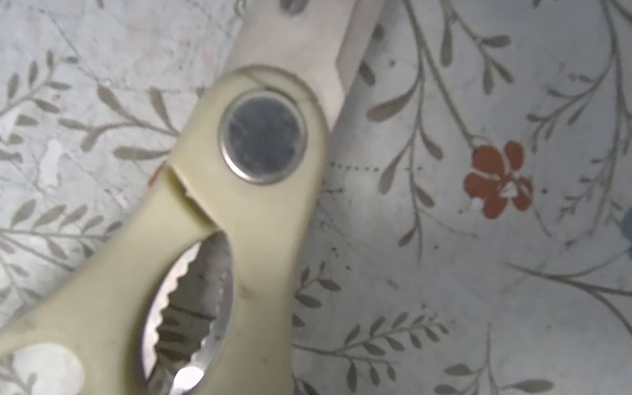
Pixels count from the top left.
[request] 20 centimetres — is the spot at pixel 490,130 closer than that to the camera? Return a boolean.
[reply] true
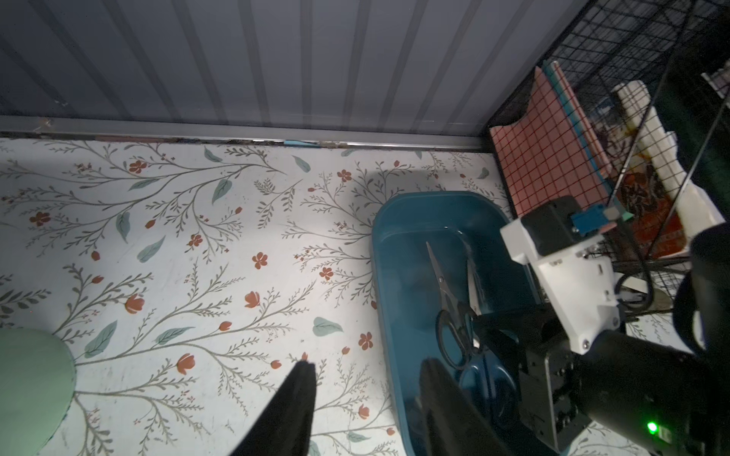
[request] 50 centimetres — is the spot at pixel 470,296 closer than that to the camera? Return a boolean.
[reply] true
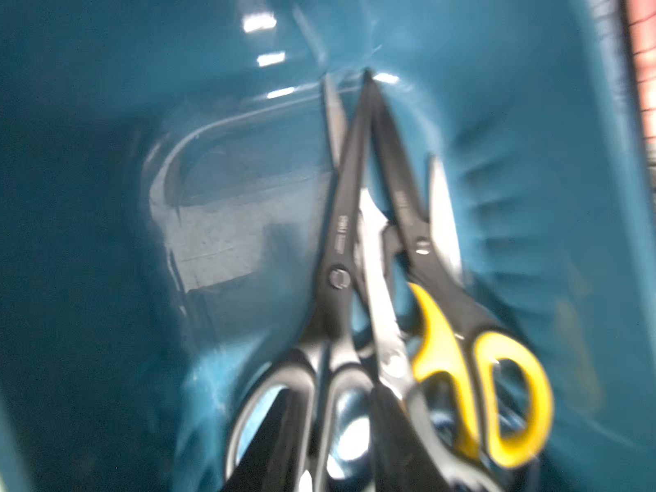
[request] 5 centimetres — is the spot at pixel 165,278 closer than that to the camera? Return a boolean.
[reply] false
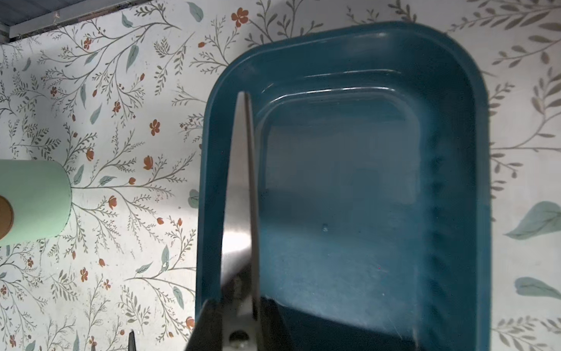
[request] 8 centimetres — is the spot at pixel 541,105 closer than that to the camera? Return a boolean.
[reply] false
